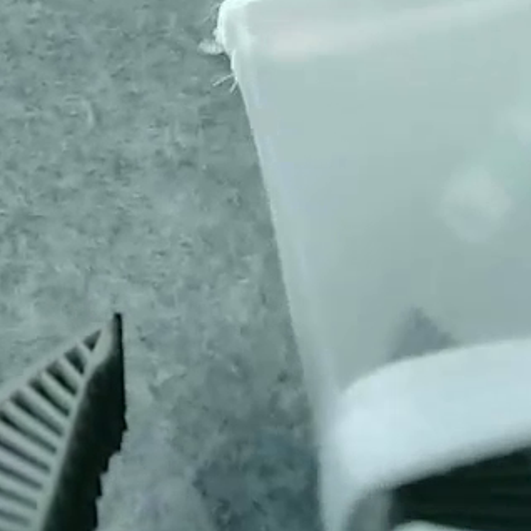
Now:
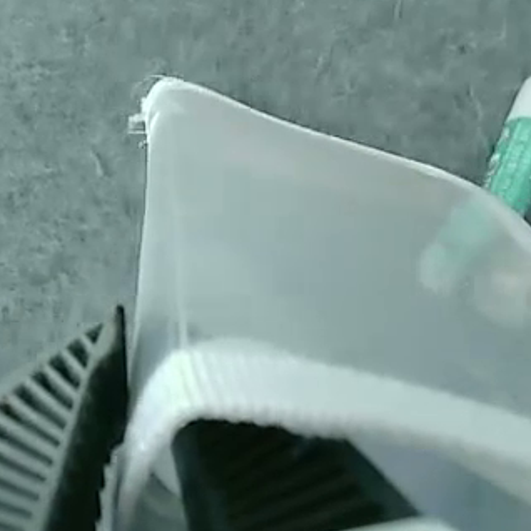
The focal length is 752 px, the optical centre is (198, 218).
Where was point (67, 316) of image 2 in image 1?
[22, 295]
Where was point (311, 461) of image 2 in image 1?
on the gripper
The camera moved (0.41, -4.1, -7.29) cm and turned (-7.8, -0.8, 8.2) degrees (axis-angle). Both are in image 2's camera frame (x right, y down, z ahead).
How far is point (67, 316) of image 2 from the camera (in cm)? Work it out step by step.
Same point in image 1: (22, 295)
Lens distortion: small
Without the rotation = (22, 295) rotated by (7.8, 0.8, -8.2) degrees = (40, 216)
Disparity in y = 216 − 316 = -100 px
Pixels from centre = 216 − 218 = -2 px
Depth = (focal length × move down − pixels from centre × move ahead) / disparity = (752 × (-4.1) − (-2) × (-7.29)) / (-100) = (-3083.2 − 14.58) / (-100) = -3097.78 / (-100) = 31.0 cm
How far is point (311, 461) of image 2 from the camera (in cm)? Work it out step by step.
Same point in image 1: it moves with the camera, so can't triangulate
Depth by eye ≈ 9.1 cm
